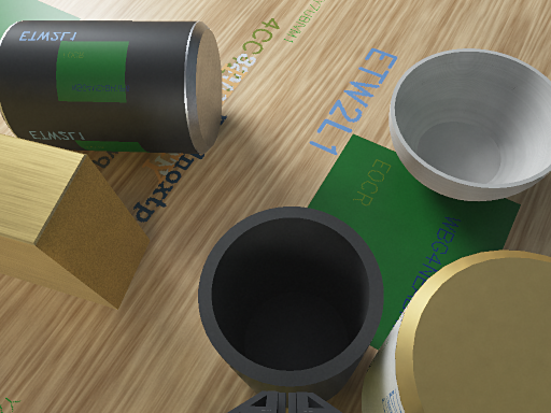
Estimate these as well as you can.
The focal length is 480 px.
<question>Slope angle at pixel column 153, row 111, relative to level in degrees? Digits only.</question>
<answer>58</answer>
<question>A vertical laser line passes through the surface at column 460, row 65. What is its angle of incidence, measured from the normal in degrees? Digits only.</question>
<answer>81</answer>
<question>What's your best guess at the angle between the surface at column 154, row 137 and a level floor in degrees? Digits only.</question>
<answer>85</answer>
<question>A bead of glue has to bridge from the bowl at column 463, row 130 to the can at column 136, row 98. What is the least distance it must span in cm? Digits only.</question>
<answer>10.1</answer>
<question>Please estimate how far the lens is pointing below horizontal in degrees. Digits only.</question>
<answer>62</answer>
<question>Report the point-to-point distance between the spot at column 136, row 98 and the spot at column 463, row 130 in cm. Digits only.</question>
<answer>19.3</answer>
